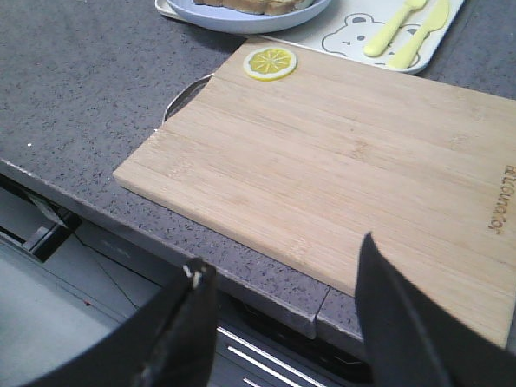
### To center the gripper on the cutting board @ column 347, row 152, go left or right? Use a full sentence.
Relative to the gripper, the cutting board @ column 347, row 152 is on the right.

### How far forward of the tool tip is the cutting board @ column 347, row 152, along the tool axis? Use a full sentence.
The approach depth from the fingertips to the cutting board @ column 347, row 152 is about 25.9 cm.

